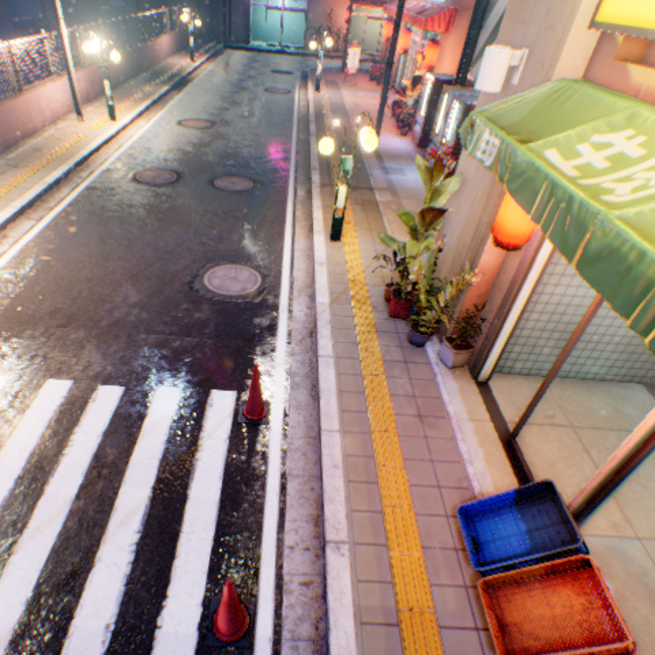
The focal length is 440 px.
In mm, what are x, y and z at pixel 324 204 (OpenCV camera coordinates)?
(-116, -2948, 10886)

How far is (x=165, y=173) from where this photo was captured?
12.0 m

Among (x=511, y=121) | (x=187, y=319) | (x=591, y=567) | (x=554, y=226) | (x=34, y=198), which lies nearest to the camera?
(x=554, y=226)

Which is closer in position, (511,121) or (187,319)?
(511,121)

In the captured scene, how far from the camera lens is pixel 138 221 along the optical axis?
31.2 feet

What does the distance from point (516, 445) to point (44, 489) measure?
5313 mm

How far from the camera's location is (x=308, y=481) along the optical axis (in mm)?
4817

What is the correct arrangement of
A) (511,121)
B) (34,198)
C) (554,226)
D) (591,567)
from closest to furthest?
(554,226), (591,567), (511,121), (34,198)

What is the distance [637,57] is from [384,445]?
4377 mm

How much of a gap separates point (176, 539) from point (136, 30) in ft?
226

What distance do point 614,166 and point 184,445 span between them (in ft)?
15.6

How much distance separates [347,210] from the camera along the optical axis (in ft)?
35.3

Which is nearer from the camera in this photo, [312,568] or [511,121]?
[312,568]

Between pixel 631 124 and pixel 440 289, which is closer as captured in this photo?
pixel 631 124

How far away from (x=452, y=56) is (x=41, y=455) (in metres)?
16.9

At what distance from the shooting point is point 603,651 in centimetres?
319

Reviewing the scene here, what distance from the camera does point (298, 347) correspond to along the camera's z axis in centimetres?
670

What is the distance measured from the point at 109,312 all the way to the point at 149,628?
4.82 m

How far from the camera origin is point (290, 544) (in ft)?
13.8

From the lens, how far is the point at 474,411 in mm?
5809

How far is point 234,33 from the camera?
34.3 metres

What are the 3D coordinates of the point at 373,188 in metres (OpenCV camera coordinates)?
(1.19, -3.70, 12.20)

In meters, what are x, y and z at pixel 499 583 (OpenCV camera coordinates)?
(1.52, 2.30, 3.88)
